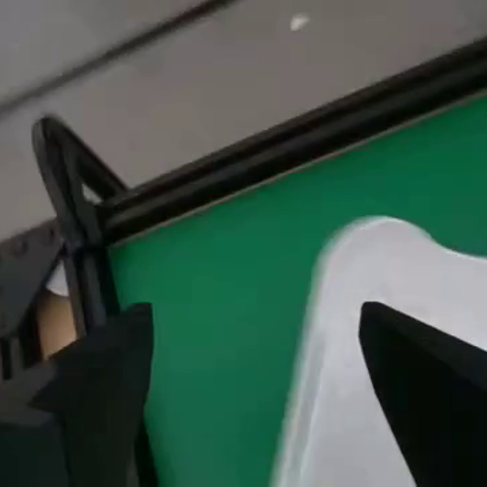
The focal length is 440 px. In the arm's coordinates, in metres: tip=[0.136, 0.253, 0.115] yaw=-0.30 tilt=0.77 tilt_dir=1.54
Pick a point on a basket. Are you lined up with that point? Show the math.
Basket: pixel (457, 305)
Spot straight below the gripper: (300, 373)
Gap right in the picture ≈ 0.075 m
Gap up in the picture ≈ 0.027 m
Picture right, in the arm's axes = (cos(yaw), sin(yaw)) = (cos(-0.30), sin(-0.30)) = (0.955, -0.296)
Picture up, in the arm's axes = (-sin(yaw), cos(yaw)) = (0.296, 0.955)
Move = gap right × picture right + gap up × picture up = 0.075 × (0.955, -0.296) + 0.027 × (0.296, 0.955) = (0.080, 0.004) m
New position = tip + move = (0.136, 0.253) + (0.080, 0.004) = (0.216, 0.257) m
Length of the move = √(0.080² + 0.004²) = 0.080 m
Lined up (within 0.02 m)? 0.080 ≥ 0.02, so no
